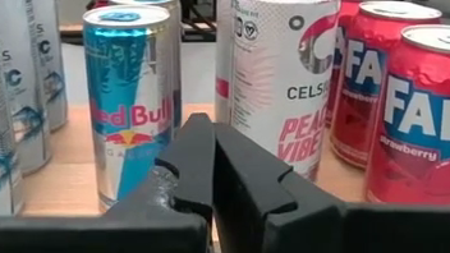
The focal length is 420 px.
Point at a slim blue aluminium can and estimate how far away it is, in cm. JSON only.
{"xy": [125, 31], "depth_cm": 23.4}
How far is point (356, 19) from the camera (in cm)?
31.0
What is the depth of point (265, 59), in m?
0.230
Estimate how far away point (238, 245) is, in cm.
7.8
